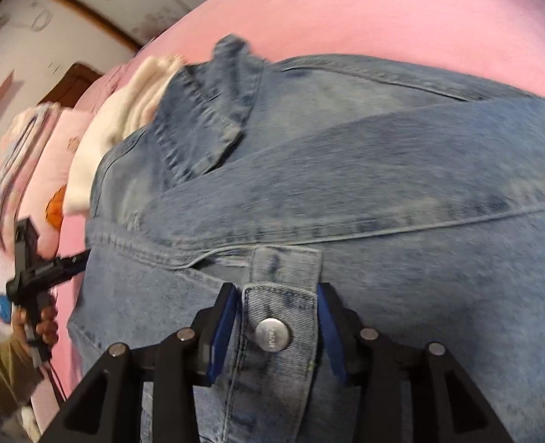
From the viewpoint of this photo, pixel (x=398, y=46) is 149 millimetres away.
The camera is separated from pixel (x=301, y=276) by 111 millimetres.
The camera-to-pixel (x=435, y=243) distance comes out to 87 millimetres.
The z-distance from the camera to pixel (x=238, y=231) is 133 millimetres.
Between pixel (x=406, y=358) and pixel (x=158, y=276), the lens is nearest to pixel (x=406, y=358).
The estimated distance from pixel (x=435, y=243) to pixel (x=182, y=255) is 148 millimetres.
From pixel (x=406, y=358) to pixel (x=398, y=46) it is 236 millimetres.
